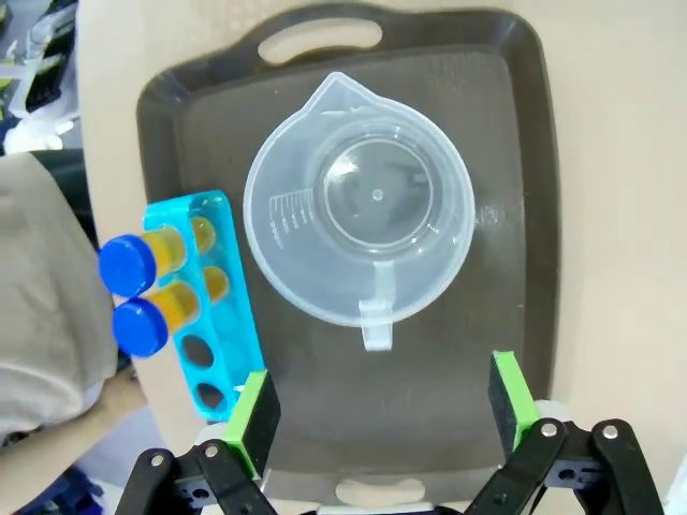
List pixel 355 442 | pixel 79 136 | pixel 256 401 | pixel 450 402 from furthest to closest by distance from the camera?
pixel 79 136 > pixel 355 442 > pixel 450 402 > pixel 256 401

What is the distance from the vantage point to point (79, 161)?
427 mm

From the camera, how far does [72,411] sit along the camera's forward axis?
15.26 inches

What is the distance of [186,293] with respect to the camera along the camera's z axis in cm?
23.4

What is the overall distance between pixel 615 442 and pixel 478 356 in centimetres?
21.2

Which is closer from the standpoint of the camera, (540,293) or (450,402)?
(540,293)

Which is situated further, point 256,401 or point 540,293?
point 540,293

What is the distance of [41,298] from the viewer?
325 millimetres

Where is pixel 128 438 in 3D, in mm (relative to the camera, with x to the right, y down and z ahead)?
(-1156, 927, 1699)

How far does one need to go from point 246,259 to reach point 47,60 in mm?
1461

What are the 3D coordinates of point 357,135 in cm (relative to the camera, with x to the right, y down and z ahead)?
(0.8, -8.6, 25.2)

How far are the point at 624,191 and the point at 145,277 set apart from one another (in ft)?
1.056

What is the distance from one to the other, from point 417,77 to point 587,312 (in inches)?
8.58

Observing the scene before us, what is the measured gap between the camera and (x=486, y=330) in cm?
27.7

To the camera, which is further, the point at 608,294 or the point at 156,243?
the point at 608,294

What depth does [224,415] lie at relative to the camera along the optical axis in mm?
271

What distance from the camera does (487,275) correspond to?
0.872 feet

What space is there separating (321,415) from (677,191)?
356 millimetres

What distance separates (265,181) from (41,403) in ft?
1.349

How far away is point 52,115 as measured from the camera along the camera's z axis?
115.0 cm

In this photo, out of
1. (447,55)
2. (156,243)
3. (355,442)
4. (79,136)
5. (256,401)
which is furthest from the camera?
(79,136)

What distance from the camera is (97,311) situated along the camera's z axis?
41.4 centimetres

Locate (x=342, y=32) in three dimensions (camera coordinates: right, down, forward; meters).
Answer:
(-0.002, -0.157, 0.234)
